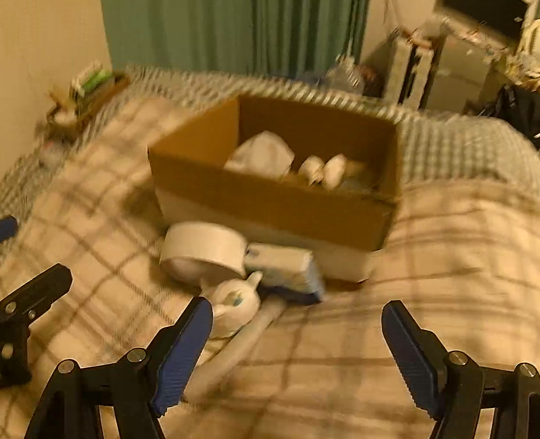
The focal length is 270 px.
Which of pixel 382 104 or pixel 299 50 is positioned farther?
pixel 299 50

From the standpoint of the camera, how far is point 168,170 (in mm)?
222

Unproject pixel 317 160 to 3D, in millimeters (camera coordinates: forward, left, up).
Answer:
(328, -59, 73)

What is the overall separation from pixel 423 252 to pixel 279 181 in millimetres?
168

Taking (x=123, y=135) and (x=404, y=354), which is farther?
(x=123, y=135)

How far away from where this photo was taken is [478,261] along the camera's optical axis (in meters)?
0.202

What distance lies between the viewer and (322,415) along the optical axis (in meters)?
0.130

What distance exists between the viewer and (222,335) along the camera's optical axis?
21.2 centimetres

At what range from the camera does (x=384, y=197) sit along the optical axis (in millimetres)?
170

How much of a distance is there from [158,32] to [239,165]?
1146 millimetres

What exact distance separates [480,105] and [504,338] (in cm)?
169.6

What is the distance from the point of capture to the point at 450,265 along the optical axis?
211 mm

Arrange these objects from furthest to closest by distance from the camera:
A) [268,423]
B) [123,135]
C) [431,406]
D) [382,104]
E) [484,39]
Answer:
1. [484,39]
2. [382,104]
3. [123,135]
4. [268,423]
5. [431,406]

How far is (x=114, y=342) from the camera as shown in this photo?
0.181 meters

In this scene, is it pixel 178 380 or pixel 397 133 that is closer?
pixel 178 380

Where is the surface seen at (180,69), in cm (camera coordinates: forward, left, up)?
(122.8, 49.7, 79.8)

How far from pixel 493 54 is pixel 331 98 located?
181.4 cm

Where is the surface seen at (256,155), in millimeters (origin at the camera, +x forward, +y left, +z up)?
(301, 16, 73)

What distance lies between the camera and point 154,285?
227 millimetres

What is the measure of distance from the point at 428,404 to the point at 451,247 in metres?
0.221

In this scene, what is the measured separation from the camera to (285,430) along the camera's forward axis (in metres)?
0.124

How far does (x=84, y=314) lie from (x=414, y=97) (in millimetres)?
2061

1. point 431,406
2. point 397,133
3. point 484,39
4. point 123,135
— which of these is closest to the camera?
point 431,406
